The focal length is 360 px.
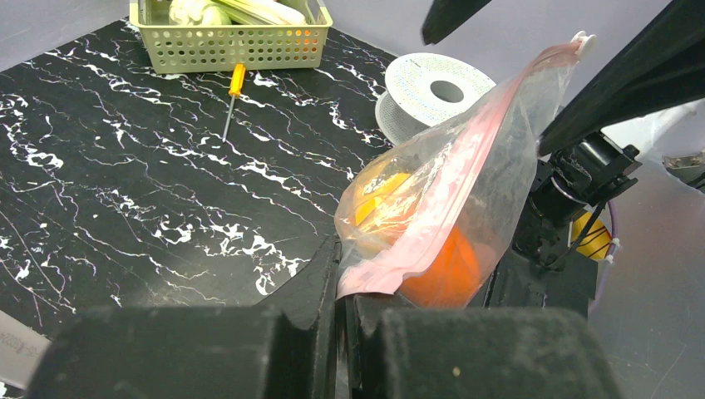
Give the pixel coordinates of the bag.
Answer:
(416, 170)

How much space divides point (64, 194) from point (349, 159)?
13.95 inches

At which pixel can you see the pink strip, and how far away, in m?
(465, 174), 0.125 m

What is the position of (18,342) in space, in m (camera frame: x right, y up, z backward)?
(-0.160, -0.068, -0.173)

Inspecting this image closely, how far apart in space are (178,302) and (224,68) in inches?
15.32

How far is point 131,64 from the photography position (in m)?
0.563

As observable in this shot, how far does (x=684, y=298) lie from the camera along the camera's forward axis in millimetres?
485

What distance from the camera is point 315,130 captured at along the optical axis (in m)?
0.547

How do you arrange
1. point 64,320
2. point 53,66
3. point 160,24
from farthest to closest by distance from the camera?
1. point 160,24
2. point 53,66
3. point 64,320

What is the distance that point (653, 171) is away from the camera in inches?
25.23

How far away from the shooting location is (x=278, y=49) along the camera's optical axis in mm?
587

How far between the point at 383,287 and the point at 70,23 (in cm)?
72.3

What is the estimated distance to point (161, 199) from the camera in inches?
16.98

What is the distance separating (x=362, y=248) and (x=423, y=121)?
418mm

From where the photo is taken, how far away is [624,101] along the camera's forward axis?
0.144 metres

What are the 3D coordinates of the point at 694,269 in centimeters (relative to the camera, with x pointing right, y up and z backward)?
(50.9, -9.7, -51.8)

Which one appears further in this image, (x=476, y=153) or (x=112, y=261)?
(x=112, y=261)

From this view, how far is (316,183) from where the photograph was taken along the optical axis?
0.488 meters

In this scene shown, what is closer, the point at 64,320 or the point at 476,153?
the point at 476,153
